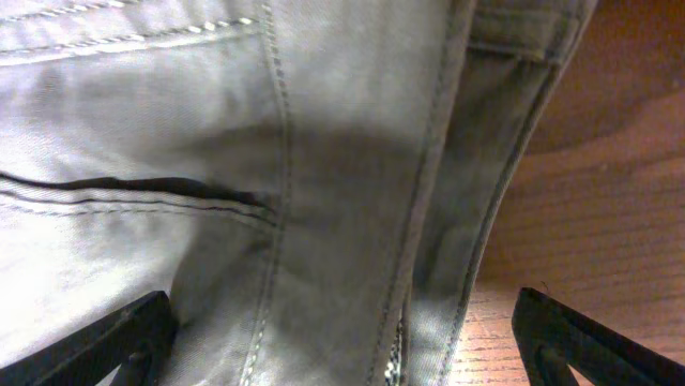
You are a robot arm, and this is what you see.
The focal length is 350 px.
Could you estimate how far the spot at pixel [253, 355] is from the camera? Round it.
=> 10 cm.
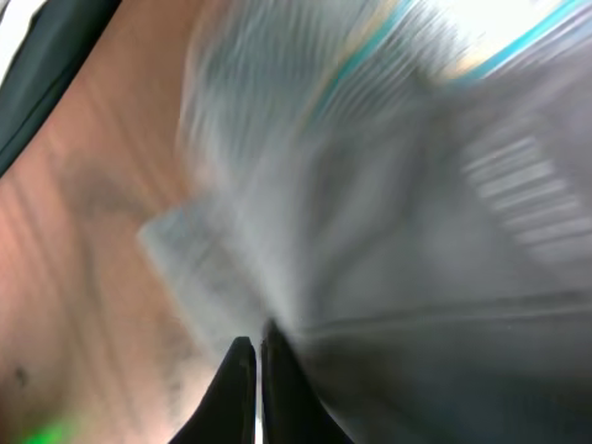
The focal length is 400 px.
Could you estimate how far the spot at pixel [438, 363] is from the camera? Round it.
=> 12 cm.
